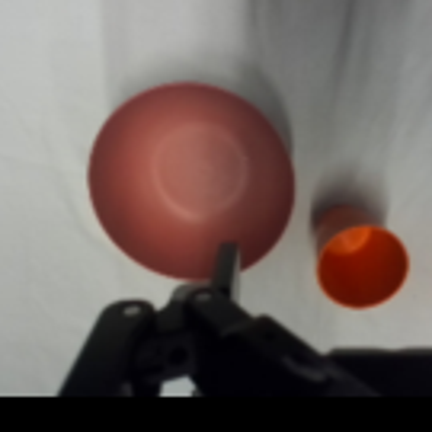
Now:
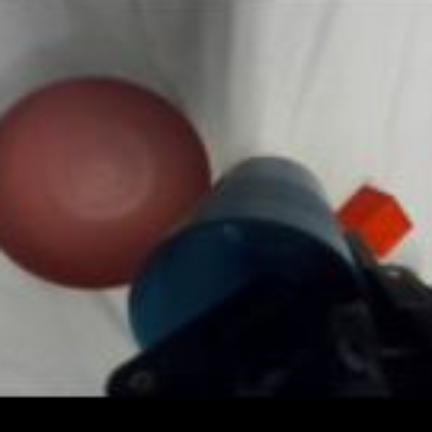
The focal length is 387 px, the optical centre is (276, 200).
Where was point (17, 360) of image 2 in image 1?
hidden
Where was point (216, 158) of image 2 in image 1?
[311, 173]
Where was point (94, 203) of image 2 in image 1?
[189, 197]
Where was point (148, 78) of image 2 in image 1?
[256, 85]
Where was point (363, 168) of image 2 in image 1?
out of view
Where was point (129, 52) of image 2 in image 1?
[242, 59]
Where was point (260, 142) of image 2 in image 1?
[363, 163]
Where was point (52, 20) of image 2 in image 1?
[179, 26]
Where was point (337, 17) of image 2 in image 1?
out of view
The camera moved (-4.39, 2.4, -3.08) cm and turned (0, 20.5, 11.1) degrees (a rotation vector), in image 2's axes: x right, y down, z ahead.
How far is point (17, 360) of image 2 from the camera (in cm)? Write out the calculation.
Match in image 1: hidden, so can't triangulate
Depth ≈ 37.2 cm
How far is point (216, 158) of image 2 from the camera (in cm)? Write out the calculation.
Match in image 1: (311, 173)
Lens distortion: small
Without the rotation = (311, 173) rotated by (0, -20.5, -11.1) degrees = (165, 179)
Shift in x = 165 - 216 = -51 px
Pixels from centre = 165 - 276 = -111 px
Depth = (focal length * move right - pixels from centre * move ahead) / shift = (387 * (-4.39) - (-111) * (-3.08)) / (-51) = (-1698.93 - 341.88) / (-51) = -2040.81 / (-51) = 40.0 cm
